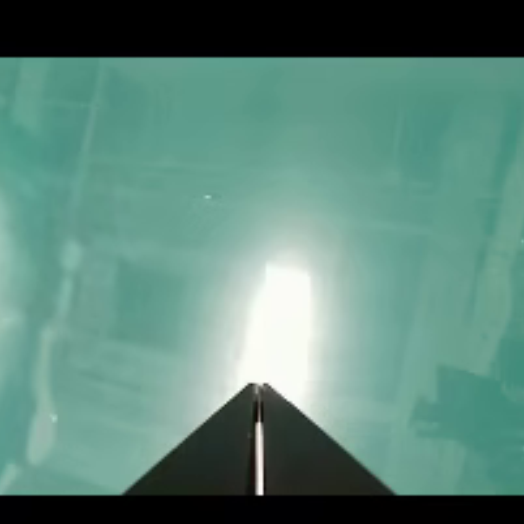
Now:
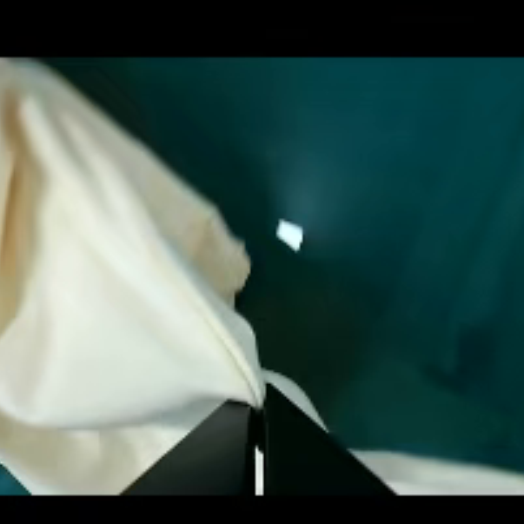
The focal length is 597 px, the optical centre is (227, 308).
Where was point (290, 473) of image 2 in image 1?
on the gripper
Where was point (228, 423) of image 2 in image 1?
on the gripper
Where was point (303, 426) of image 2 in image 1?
on the gripper
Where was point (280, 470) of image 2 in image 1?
on the gripper
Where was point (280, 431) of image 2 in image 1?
on the gripper
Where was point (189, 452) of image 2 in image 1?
on the gripper
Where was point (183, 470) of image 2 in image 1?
on the gripper
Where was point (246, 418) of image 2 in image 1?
on the gripper
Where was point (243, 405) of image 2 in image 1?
on the gripper
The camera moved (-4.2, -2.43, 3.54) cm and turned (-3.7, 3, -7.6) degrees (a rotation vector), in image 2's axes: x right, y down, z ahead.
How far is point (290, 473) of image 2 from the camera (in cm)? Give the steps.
In image 1: it moves with the camera, so can't triangulate
Depth by eye ≈ 11.4 cm
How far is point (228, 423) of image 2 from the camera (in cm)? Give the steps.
In image 1: it moves with the camera, so can't triangulate
Depth by eye ≈ 13.7 cm
